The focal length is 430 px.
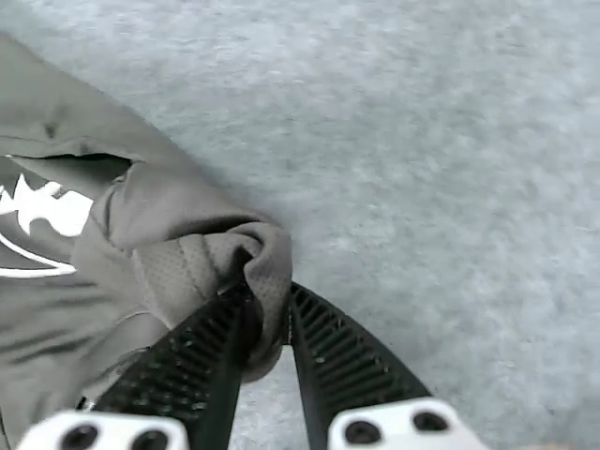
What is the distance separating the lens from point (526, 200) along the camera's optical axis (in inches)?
12.02

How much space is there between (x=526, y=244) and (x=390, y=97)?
5.58 inches

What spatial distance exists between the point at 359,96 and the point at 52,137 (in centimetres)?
19.8

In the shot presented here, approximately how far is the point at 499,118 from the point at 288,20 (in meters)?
0.167

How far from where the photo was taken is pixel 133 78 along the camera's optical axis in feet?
0.995

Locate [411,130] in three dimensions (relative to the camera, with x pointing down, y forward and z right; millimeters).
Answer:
(-64, 306, 87)

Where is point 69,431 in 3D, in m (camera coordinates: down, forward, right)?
(0.035, 0.072, -0.037)

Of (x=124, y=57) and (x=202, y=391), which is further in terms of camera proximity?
(x=124, y=57)

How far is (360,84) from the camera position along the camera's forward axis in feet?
1.007

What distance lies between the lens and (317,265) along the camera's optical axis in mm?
300

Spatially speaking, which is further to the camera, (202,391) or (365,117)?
(365,117)

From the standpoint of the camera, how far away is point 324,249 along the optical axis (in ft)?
0.986

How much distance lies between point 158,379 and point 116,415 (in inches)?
0.54

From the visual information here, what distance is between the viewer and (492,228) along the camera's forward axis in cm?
30.4

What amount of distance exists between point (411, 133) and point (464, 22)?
0.090 m

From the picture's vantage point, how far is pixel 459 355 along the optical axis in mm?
300

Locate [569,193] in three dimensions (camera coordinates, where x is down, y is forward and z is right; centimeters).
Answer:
(-1.9, 30.6, 20.0)

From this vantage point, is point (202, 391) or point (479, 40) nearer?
point (202, 391)

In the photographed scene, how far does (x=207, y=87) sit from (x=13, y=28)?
14.5 cm

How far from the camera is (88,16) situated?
30.5 centimetres

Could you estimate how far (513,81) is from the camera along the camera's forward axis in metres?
0.309
